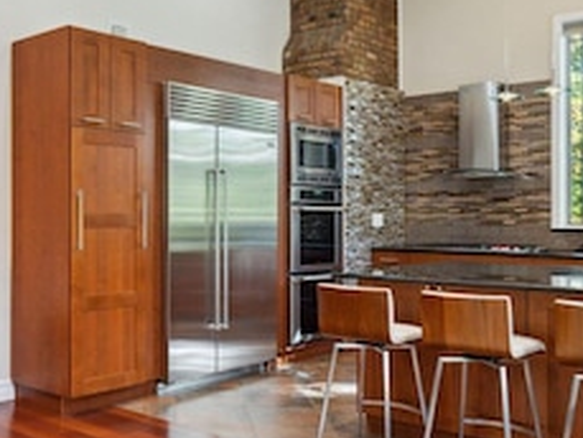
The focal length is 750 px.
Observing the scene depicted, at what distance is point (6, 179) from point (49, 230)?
536 millimetres

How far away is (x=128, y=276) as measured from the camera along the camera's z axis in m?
4.81

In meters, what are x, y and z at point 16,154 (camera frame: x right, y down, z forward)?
(-1.82, -0.43, 4.74)

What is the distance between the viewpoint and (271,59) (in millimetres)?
7125

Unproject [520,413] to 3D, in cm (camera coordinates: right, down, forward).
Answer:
(108, 95, 388)

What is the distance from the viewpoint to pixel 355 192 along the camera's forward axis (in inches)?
277

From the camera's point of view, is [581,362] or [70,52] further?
[70,52]

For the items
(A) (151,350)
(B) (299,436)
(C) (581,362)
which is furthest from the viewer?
(A) (151,350)

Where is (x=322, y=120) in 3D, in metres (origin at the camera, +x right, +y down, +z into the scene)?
(0.22, -0.85, 6.64)

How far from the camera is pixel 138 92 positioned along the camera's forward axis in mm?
4899

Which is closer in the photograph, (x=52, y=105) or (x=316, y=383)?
(x=52, y=105)

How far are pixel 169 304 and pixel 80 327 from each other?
75 cm

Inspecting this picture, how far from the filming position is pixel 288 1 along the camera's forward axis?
7366mm

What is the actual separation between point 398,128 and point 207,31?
227cm

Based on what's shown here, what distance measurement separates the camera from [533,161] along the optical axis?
23.1 ft

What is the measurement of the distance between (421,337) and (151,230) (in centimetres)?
207

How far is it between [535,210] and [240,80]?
9.79 ft

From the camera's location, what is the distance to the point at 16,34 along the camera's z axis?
481 centimetres

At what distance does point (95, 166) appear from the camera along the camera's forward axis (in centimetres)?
458

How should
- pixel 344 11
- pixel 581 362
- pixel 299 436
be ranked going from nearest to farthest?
pixel 581 362 → pixel 299 436 → pixel 344 11

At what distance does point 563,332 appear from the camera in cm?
328

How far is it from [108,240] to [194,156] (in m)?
0.95

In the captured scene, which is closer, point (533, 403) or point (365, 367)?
point (533, 403)
